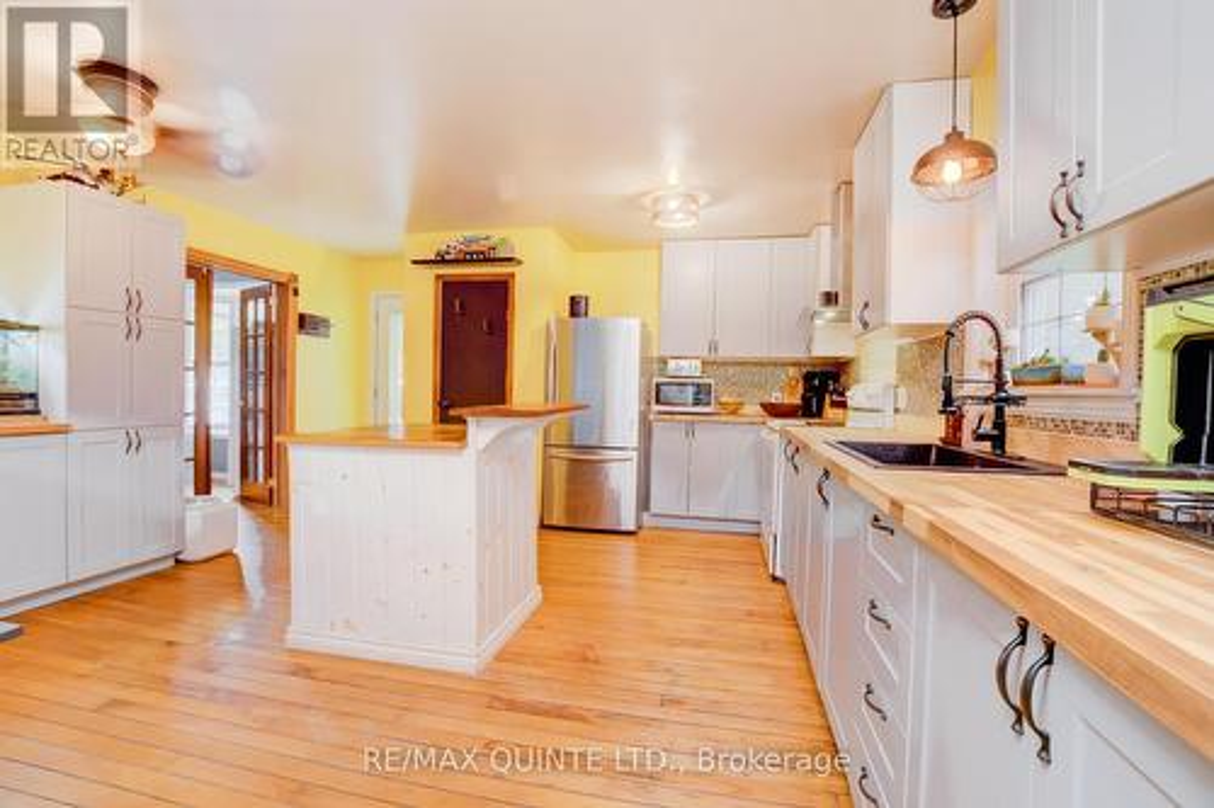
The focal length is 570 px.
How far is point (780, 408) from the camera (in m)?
4.297
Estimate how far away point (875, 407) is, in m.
3.160
